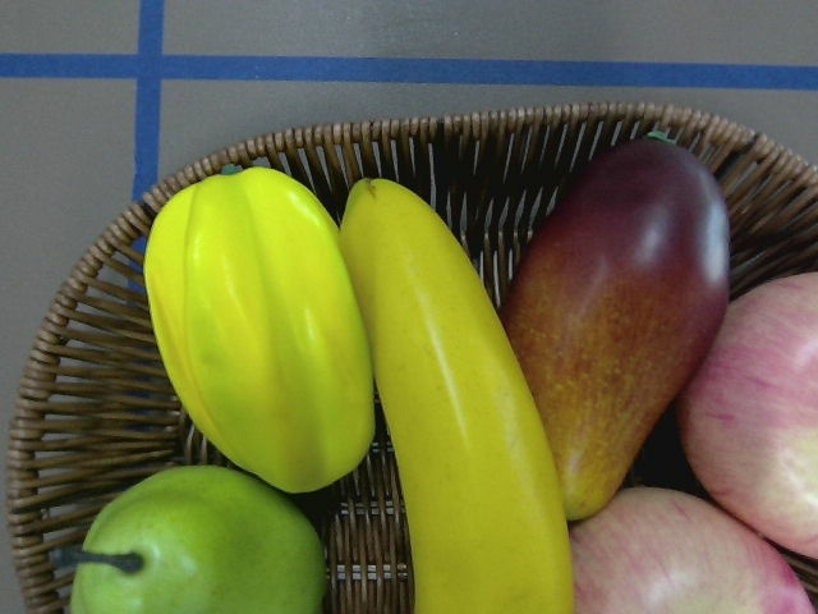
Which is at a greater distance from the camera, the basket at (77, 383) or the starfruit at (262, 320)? the basket
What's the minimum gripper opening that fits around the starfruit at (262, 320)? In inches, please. 2.3 in
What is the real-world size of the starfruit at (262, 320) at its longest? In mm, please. 100 mm
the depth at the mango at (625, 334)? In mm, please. 172 mm
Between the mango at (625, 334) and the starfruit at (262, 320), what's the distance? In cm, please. 10.4 cm
